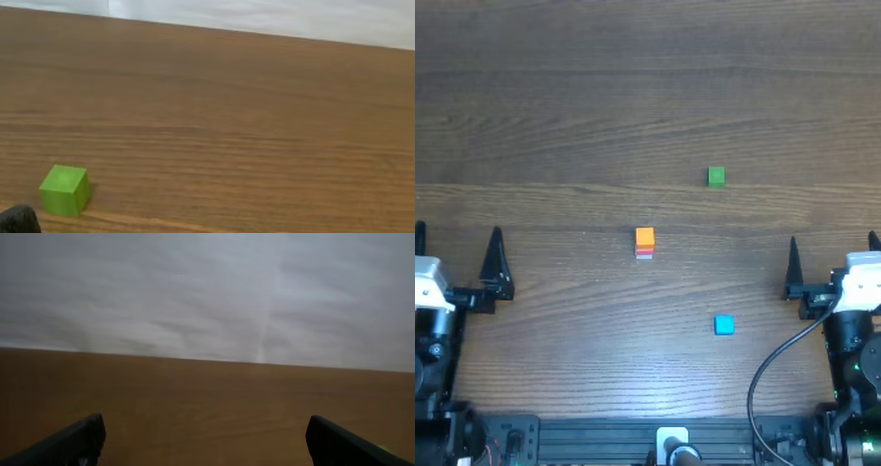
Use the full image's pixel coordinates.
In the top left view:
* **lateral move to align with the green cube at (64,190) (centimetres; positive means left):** +13.6
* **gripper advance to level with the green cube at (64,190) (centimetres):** 13.4
